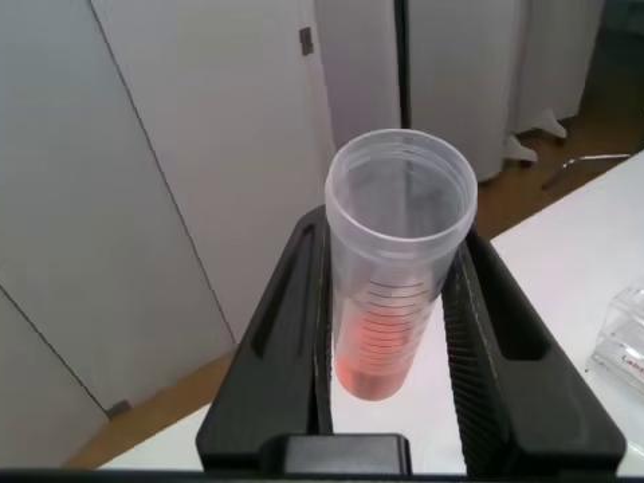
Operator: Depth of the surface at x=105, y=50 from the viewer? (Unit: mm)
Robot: Roughly 855 mm from the viewpoint.
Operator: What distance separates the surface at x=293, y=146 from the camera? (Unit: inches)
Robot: The depth is 34.8 in.
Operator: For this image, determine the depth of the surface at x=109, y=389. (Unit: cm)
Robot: Roughly 119.3 cm.
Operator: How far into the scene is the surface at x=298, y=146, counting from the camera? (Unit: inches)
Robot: Maybe 34.6 in.
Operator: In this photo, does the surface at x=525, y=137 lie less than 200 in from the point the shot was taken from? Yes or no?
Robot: Yes
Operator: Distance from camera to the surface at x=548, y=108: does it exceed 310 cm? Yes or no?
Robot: No
